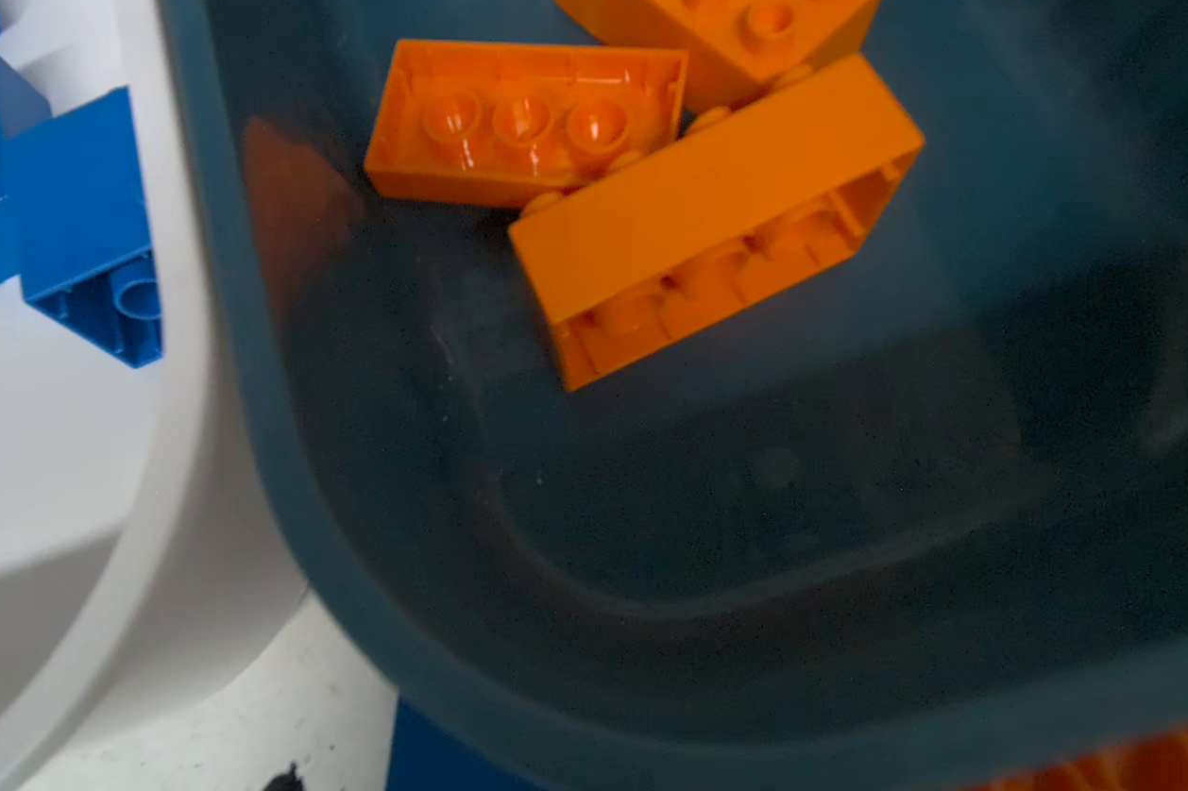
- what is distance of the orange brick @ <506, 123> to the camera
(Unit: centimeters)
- About 13.6 cm.
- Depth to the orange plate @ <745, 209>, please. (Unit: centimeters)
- About 10.1 cm.
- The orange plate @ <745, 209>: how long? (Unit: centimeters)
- About 6.4 cm.
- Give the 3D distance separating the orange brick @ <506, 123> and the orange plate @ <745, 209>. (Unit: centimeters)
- About 5.9 cm.
